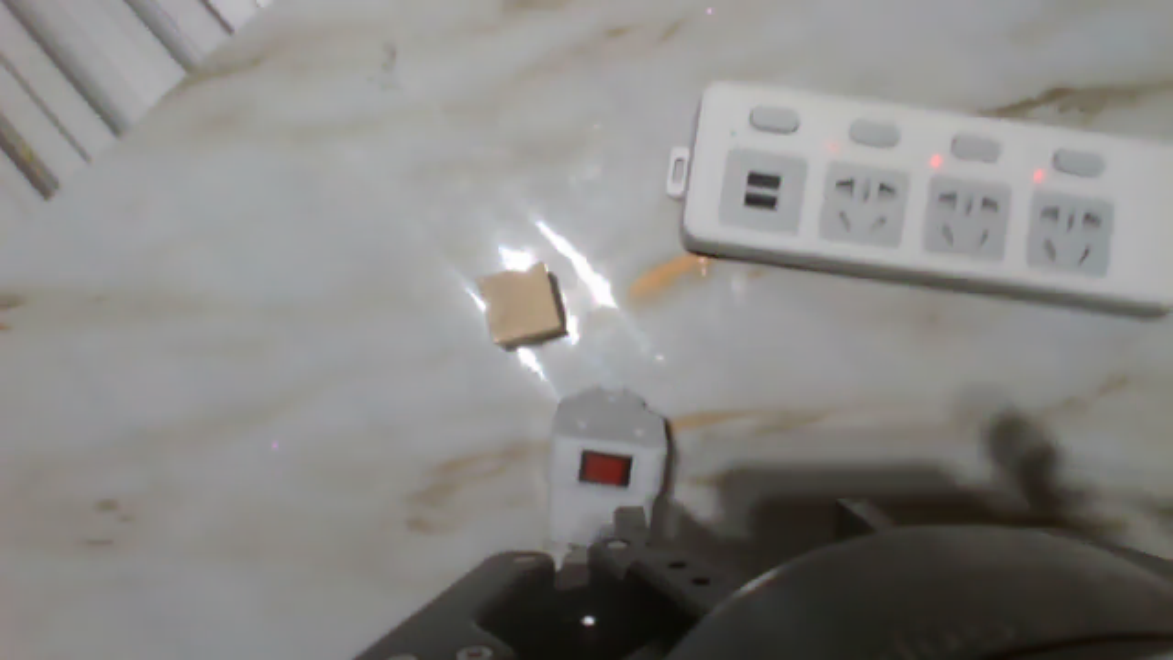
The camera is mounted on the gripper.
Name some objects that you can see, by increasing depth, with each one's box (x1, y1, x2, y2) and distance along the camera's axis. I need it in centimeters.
white power strip: [667, 82, 1173, 314], 34.7 cm
wooden block: [478, 262, 565, 348], 35.0 cm

